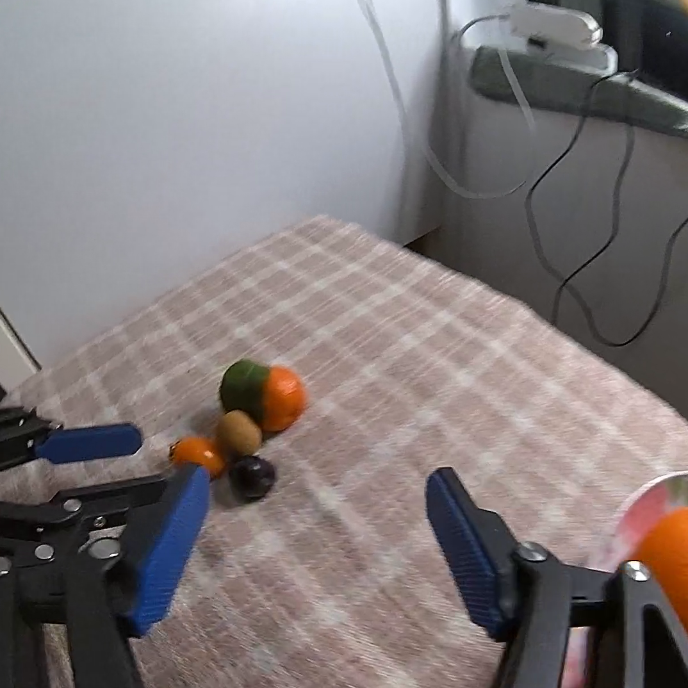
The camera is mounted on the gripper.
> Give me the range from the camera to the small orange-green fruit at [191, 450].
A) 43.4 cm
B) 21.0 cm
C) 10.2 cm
B
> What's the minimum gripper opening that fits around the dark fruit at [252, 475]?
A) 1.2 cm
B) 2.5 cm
B
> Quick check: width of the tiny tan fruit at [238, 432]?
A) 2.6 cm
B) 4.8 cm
A
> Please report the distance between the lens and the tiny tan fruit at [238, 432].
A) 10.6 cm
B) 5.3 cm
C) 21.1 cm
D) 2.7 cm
C
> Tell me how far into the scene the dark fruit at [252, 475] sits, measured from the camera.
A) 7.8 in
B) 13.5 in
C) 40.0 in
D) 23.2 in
A
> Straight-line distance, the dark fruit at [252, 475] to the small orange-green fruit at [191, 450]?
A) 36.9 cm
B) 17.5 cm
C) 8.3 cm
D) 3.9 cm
D
